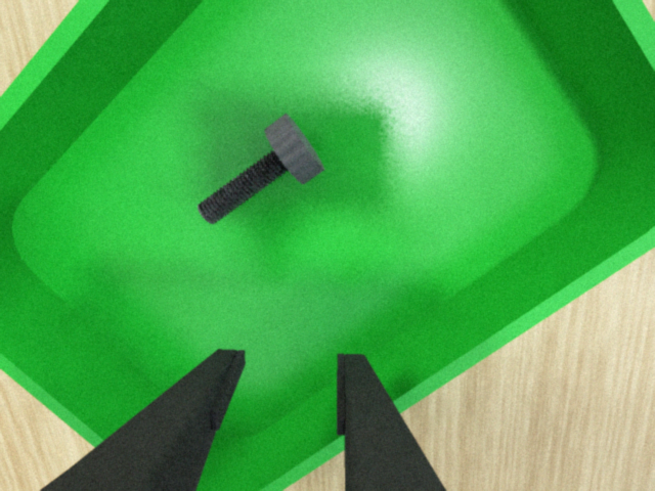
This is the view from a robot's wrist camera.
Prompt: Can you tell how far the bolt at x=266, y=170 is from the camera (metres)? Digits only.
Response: 0.107

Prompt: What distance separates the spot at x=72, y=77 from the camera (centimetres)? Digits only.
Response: 9.3

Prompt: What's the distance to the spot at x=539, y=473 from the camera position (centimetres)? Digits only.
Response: 15.1

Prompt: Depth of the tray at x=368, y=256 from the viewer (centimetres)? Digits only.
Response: 12.6

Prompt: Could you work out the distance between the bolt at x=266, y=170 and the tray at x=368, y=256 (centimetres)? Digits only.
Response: 4.5

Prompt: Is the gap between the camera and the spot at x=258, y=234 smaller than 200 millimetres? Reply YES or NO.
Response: YES

